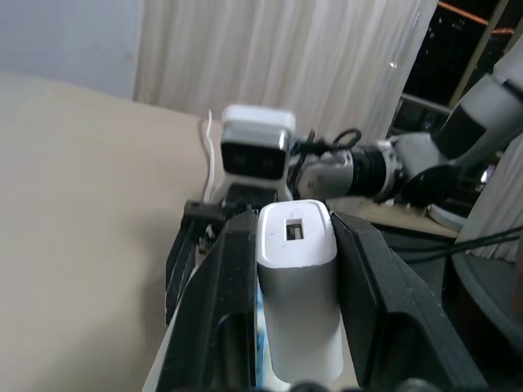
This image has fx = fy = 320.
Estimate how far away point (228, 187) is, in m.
0.23
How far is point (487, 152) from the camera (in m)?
0.31
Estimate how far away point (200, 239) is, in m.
0.22
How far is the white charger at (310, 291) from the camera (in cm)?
8.5
